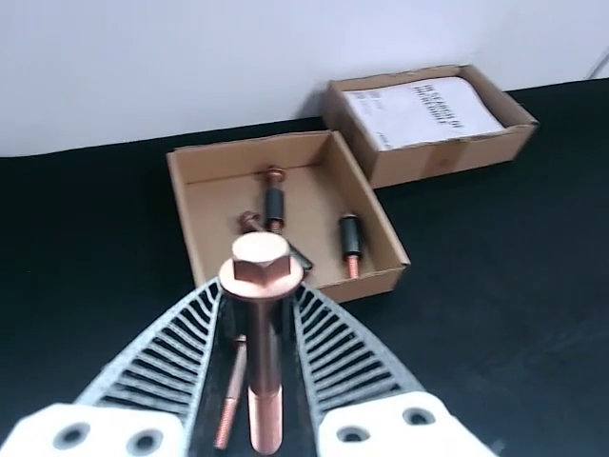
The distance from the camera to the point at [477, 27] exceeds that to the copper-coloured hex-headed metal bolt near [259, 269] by 0.470 meters.
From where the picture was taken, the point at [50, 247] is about 0.415 meters away.
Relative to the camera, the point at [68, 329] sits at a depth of 0.366 meters.
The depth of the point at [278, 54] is 0.512 meters.
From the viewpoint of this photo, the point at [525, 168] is 0.593 meters away.
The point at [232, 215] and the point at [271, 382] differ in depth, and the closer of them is the point at [271, 382].
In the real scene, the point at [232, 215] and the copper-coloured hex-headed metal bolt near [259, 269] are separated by 0.359 meters, point to point.
